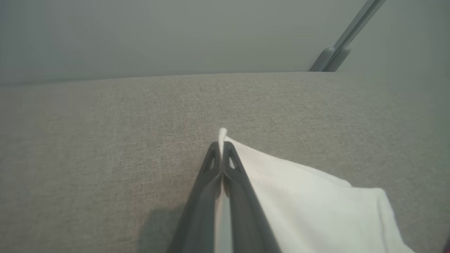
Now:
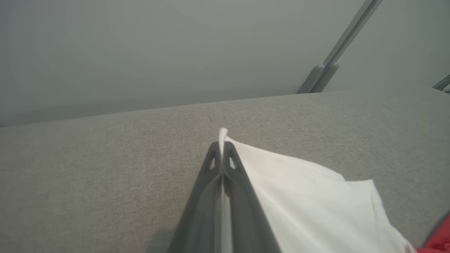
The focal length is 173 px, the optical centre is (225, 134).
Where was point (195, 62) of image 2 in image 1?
[194, 36]
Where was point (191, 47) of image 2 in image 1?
[190, 17]
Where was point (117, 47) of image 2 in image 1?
[108, 13]
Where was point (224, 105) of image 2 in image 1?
[217, 74]
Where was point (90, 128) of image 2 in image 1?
[57, 88]
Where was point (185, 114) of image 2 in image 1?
[170, 80]
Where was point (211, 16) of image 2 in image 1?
out of view
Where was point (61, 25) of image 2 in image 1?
out of view
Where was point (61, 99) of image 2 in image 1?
[51, 71]
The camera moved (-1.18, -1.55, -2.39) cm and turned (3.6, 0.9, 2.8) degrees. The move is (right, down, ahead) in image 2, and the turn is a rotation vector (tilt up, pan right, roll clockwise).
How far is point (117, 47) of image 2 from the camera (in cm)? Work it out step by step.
In image 1: (108, 13)
Lens distortion: too large to triangulate
Estimated depth ≈ 32.0 cm
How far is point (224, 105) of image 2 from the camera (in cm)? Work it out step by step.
In image 1: (217, 74)
Lens distortion: small
Corrected for the turn = (217, 74) rotated by (-3.6, -0.9, -2.8) degrees = (212, 86)
Shift in y = 86 − 105 = -19 px
Pixels from centre = 86 − 134 = -48 px
Depth = (focal length × move down − pixels from centre × move ahead) / shift = (173 × (-1.55) − (-48) × (-2.39)) / (-19) = (-268.15 − 114.72) / (-19) = -382.87 / (-19) = 20.2 cm
